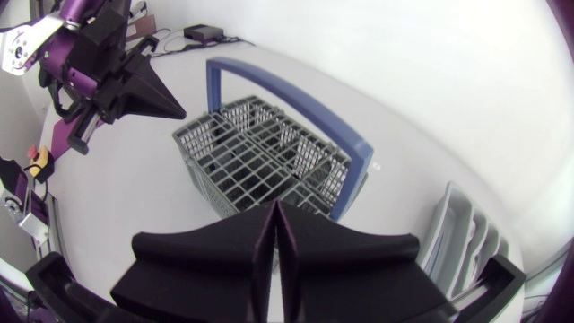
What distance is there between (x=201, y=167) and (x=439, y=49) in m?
0.616

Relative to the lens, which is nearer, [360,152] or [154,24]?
[360,152]

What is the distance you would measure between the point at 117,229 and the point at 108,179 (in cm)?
12.0

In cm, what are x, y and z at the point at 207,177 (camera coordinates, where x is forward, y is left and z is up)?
(20.9, 7.6, -2.8)

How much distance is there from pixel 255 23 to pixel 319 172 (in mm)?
807

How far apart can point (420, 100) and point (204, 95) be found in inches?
24.81

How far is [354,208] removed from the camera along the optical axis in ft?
1.087

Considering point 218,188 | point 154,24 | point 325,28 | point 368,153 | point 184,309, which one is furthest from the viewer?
point 154,24

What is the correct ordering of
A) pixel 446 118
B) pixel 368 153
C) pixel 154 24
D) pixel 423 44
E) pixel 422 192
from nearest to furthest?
1. pixel 368 153
2. pixel 422 192
3. pixel 423 44
4. pixel 446 118
5. pixel 154 24

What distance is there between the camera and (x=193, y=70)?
629mm

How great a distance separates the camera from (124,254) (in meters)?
0.224

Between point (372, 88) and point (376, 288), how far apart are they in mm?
667

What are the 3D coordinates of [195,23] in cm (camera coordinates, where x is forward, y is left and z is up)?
(105.7, 54.4, 82.8)

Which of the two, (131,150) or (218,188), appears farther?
(131,150)

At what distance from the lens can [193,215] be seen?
0.965 feet

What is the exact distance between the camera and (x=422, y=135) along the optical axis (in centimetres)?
50.4

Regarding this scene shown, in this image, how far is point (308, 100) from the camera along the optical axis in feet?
0.502

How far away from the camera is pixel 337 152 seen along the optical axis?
249 millimetres

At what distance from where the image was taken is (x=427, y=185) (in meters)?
0.378

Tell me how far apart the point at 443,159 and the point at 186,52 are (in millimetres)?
1033

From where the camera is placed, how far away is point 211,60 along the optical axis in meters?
0.215

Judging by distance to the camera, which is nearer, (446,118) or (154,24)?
(446,118)

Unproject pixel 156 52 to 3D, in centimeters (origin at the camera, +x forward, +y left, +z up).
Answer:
(76.8, 58.7, 47.4)
